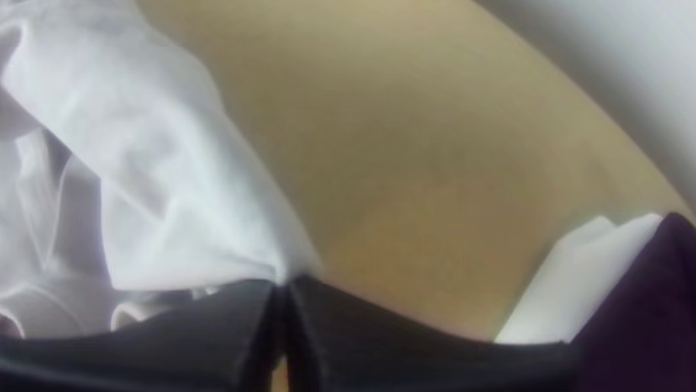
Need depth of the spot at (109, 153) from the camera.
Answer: 12.2 cm.
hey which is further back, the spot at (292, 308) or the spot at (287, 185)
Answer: The spot at (287, 185).
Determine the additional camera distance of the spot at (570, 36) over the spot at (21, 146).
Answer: 24.8 cm.
